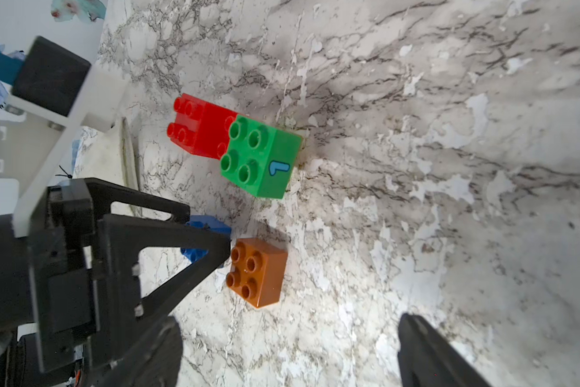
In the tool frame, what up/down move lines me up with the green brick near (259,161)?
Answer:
Up by 3 cm.
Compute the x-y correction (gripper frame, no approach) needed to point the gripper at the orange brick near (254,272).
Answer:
Left by 2 cm and down by 5 cm.
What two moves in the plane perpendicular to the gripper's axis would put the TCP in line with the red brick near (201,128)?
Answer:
Left by 5 cm and up by 3 cm.
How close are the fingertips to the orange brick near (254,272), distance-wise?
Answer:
9 cm.
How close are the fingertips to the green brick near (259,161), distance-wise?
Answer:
7 cm.
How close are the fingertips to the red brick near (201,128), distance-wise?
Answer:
12 cm.
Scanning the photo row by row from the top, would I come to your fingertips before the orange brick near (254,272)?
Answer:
No.
